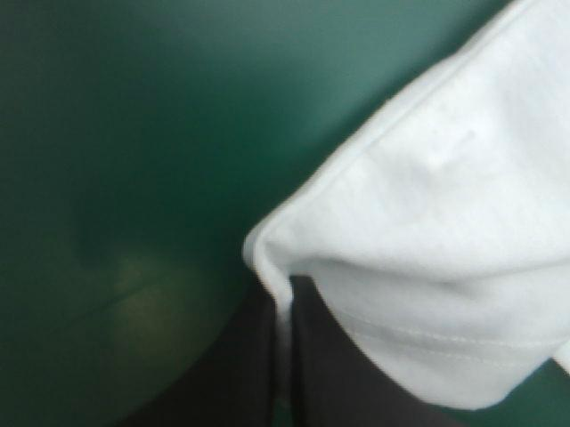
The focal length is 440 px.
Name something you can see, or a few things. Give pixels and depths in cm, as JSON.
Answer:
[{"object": "T-shirt", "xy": [427, 223], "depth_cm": 10.8}]

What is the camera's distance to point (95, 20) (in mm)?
105

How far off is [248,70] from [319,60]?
1.8cm

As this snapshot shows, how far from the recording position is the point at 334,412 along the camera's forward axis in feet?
0.201

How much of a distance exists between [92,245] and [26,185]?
2.2cm

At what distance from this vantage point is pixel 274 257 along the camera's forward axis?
11.2cm

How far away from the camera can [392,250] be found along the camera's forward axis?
108mm

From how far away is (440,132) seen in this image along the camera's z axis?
4.13 inches

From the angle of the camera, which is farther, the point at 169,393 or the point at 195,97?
the point at 195,97

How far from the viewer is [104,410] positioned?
13.0cm

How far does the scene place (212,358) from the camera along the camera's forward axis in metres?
0.077

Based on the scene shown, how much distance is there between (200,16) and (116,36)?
21 mm

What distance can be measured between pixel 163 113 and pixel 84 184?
2.8 cm

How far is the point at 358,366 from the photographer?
75 mm

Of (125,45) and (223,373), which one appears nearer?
(223,373)

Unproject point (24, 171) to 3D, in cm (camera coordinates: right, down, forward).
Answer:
(-6.5, -0.5, 11.3)

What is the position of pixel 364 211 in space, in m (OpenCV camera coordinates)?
(0.020, 0.005, 0.108)
